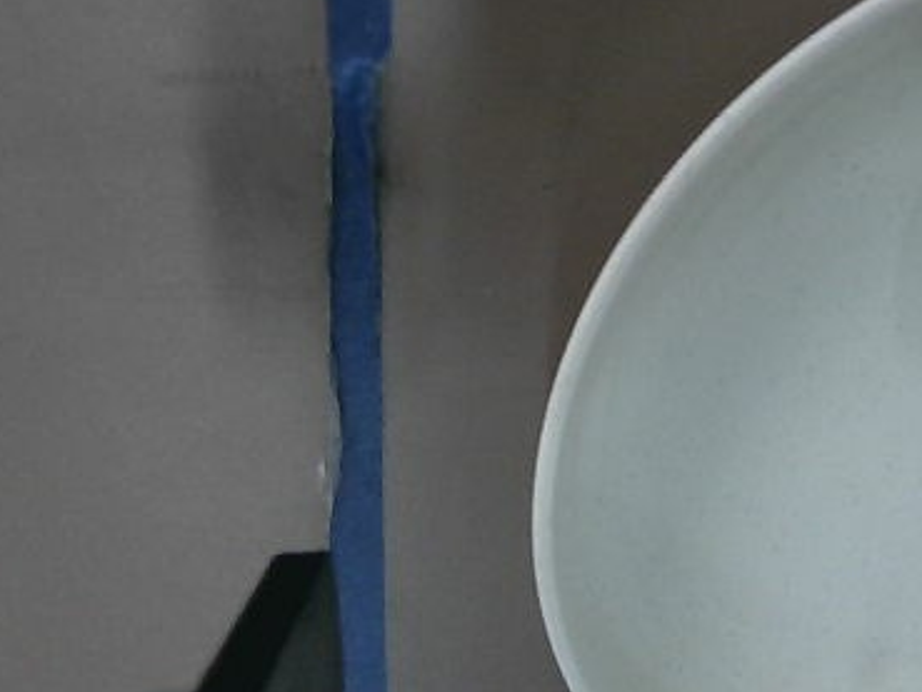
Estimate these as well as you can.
the plate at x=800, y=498 less than 4 centimetres from the end effector fingertips
no
